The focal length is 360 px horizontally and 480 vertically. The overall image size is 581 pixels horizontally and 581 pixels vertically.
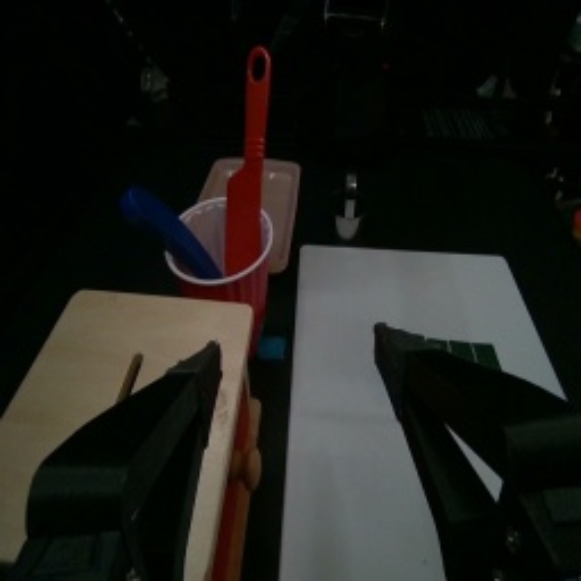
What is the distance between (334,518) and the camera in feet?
0.89

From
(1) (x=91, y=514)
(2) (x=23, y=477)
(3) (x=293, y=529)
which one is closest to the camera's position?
(1) (x=91, y=514)

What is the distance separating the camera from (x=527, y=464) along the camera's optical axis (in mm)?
72

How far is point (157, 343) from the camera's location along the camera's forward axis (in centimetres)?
21.9

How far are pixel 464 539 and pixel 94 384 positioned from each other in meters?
0.19

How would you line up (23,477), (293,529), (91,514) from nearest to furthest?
(91,514), (23,477), (293,529)

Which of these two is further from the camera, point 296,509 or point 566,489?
point 296,509

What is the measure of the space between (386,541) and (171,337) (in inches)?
7.58

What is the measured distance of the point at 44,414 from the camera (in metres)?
0.19

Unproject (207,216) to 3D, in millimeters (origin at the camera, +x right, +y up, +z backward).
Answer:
(-78, 53, -330)

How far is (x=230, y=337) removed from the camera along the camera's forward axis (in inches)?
8.76

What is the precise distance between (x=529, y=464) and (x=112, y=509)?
0.273 ft

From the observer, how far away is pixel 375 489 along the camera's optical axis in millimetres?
285

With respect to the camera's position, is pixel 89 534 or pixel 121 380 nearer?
pixel 89 534

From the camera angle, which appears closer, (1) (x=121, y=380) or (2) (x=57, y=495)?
(2) (x=57, y=495)

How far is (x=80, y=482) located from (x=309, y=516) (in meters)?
0.23

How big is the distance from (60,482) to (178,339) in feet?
0.50

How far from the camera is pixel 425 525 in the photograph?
0.888 ft

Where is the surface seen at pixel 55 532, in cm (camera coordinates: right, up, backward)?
(-4.5, -3.5, -6.8)

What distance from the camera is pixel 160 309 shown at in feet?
0.77

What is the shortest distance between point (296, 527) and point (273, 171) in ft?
1.32

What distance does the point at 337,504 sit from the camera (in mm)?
277

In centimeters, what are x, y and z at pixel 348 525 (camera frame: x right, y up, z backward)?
(4.3, -13.3, -26.9)
